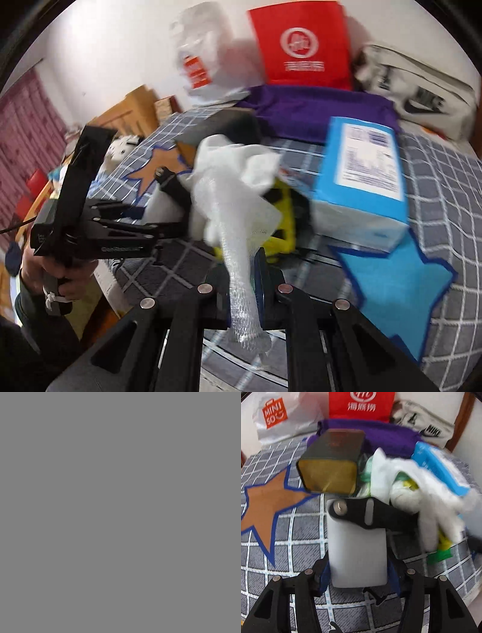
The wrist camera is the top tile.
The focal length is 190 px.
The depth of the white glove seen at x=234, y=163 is 18 centimeters.
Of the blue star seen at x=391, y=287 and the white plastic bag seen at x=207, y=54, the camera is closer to the blue star.
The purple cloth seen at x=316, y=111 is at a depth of 34 centimeters.
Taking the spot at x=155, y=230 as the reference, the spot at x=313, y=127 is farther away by 8 centimeters.
